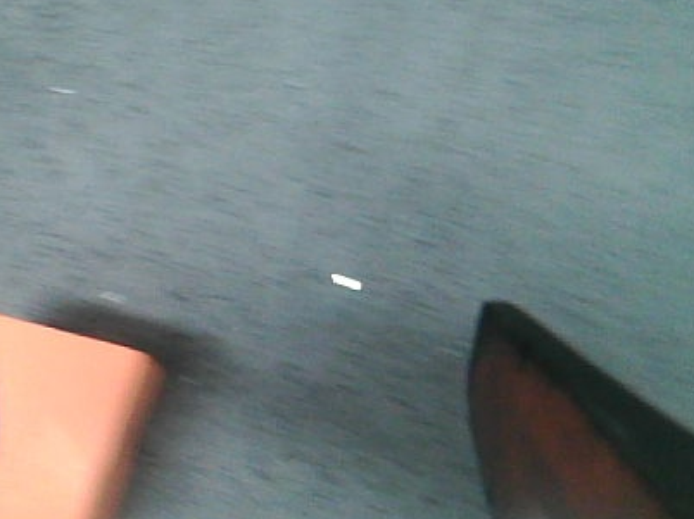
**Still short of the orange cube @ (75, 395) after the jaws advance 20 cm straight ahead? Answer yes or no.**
No

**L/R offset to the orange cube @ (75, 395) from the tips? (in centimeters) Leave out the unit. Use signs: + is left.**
5.1

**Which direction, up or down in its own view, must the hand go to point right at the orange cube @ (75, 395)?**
down

